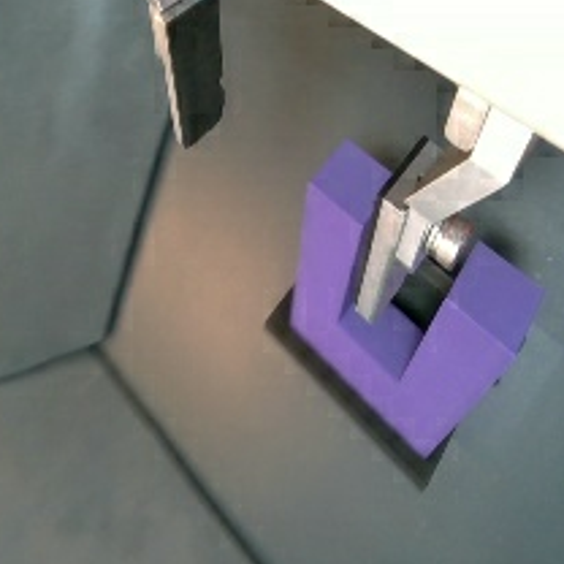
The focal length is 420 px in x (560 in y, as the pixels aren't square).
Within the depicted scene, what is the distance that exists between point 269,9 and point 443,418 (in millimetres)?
228

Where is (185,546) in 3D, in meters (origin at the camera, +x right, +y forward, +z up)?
(-0.079, 0.340, -0.163)

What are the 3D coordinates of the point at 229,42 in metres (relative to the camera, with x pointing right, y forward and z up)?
(-0.039, 0.313, 0.134)

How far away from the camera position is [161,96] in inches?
12.91

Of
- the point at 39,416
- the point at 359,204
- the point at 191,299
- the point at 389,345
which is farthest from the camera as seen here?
the point at 39,416

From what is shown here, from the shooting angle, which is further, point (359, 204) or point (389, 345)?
point (389, 345)

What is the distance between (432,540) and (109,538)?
0.251m

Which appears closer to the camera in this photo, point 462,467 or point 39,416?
point 462,467

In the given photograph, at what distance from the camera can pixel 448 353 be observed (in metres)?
0.188

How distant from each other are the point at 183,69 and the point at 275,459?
24.4 cm

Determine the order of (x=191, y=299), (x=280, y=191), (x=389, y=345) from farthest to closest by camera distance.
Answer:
(x=191, y=299), (x=280, y=191), (x=389, y=345)

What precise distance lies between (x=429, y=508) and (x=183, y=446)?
0.205m

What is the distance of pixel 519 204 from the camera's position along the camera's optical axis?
24.1 cm

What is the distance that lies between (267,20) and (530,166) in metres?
0.182

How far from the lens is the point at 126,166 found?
34.2 centimetres

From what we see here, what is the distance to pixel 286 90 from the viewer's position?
0.296m

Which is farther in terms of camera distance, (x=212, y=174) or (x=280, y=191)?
(x=212, y=174)

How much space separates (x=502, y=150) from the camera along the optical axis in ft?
0.292

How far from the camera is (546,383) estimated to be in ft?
0.795

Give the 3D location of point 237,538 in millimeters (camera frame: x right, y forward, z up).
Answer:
(-38, 351, -162)

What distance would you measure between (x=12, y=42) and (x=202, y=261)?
0.183 metres

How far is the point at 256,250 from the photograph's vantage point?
1.045 ft

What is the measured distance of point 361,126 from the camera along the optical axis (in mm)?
275
